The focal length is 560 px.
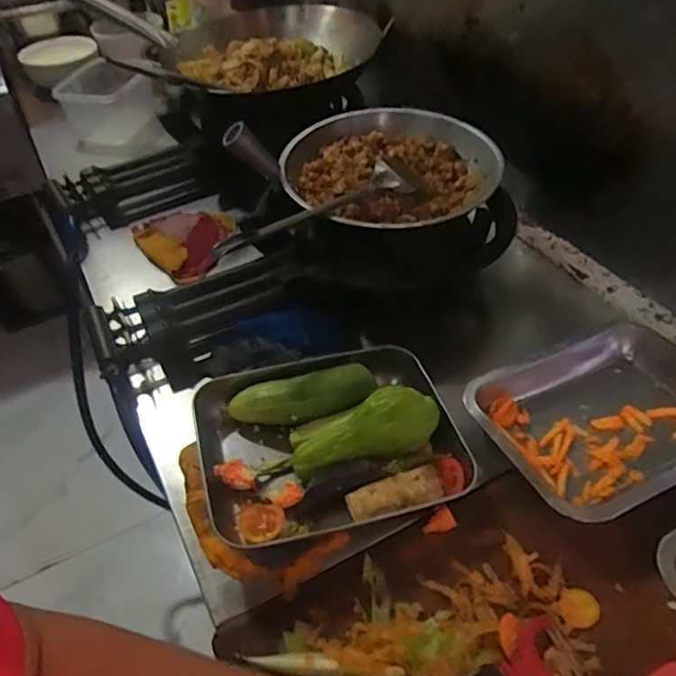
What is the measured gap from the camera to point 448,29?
101.7 centimetres

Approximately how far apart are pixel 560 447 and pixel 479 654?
0.23 metres

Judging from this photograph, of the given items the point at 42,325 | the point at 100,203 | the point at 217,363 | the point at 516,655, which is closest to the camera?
the point at 516,655

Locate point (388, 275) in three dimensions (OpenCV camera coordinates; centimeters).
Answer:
(5.9, -7.3, 66.6)

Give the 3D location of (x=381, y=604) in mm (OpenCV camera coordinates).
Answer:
(37, 232, 485)

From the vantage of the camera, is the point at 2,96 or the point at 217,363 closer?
the point at 217,363

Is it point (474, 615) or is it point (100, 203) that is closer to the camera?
point (474, 615)

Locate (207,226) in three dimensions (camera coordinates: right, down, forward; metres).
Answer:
(-0.226, -0.193, 0.961)

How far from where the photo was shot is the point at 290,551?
1.690 ft

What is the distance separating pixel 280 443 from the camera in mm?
599

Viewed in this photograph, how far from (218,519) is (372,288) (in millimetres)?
314

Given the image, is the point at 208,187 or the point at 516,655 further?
the point at 208,187

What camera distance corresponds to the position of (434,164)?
81.0 cm

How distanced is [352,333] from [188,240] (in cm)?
39.0

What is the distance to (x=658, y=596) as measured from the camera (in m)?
0.49

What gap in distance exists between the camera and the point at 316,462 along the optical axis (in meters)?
0.57

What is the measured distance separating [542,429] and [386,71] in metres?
0.74

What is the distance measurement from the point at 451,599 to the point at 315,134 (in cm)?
64.3

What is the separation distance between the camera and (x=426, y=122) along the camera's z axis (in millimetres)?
830

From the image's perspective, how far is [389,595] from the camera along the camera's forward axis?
19.35 inches

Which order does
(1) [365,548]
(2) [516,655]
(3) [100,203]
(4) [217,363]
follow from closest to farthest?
(2) [516,655] → (1) [365,548] → (4) [217,363] → (3) [100,203]

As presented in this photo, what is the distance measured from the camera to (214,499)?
544 millimetres

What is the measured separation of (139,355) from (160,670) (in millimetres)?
445
